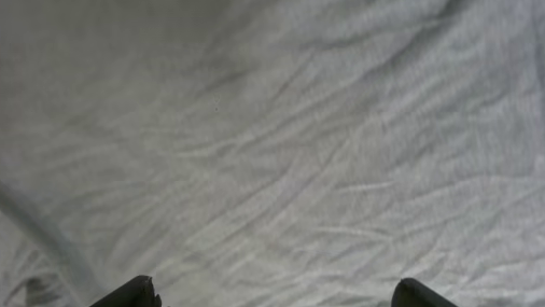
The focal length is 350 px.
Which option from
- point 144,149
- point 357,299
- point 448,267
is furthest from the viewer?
point 144,149

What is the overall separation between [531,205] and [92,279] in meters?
0.326

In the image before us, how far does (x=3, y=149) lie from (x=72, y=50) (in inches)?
4.57

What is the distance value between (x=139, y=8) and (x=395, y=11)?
0.157 m

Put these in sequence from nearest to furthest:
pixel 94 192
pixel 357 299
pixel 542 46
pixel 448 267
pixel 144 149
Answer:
pixel 542 46 < pixel 448 267 < pixel 357 299 < pixel 144 149 < pixel 94 192

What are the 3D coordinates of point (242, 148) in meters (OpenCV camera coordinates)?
(-0.019, -0.003, 0.228)

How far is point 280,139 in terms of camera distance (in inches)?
8.63

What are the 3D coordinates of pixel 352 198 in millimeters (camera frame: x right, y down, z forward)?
(49, 28, 214)

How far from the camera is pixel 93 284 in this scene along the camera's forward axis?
297 millimetres

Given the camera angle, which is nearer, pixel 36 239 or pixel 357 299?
pixel 357 299

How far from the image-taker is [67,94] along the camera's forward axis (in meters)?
0.258

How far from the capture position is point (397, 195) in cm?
20.6

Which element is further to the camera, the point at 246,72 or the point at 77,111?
the point at 77,111

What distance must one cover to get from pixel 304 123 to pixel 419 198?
0.266ft

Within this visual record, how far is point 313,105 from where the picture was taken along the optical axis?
20.8 centimetres

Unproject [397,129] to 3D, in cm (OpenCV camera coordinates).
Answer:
(7.1, -1.3, 19.8)

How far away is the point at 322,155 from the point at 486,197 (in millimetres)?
94

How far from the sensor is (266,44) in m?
0.209

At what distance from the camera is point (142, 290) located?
84 millimetres

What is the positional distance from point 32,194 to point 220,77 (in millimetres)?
202

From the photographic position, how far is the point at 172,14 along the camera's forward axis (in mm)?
221

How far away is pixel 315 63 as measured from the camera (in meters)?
0.203

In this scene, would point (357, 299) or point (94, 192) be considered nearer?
point (357, 299)
